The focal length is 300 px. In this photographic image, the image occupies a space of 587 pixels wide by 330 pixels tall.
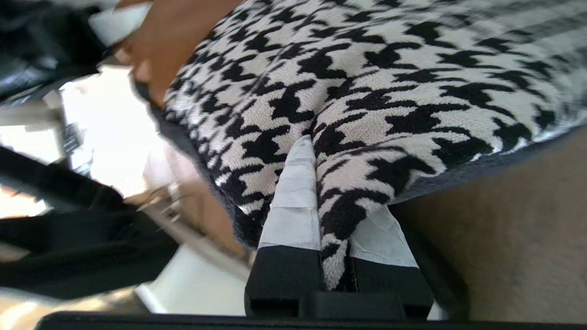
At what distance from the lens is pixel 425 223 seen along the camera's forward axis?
660mm

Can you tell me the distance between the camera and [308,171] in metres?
0.119

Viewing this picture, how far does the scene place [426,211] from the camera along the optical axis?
65.4 centimetres
